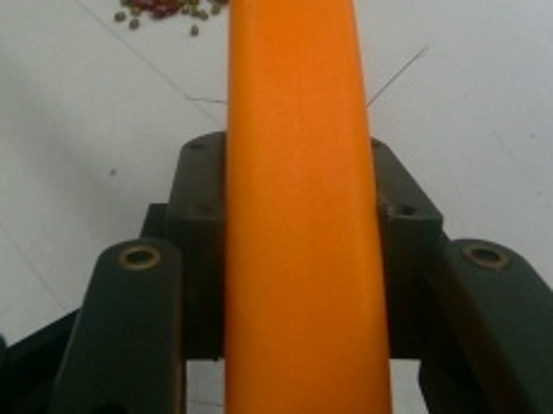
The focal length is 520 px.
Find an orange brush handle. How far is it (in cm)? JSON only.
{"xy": [307, 355], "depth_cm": 6.8}
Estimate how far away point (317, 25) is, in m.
0.092
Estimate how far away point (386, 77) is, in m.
0.244
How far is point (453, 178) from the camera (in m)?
0.214
